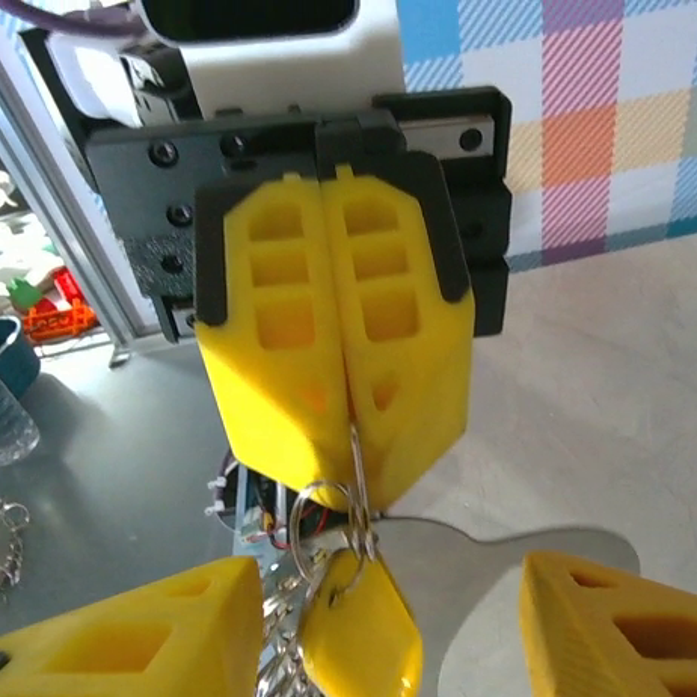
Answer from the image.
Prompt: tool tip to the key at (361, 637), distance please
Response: About 12 millimeters straight-line.

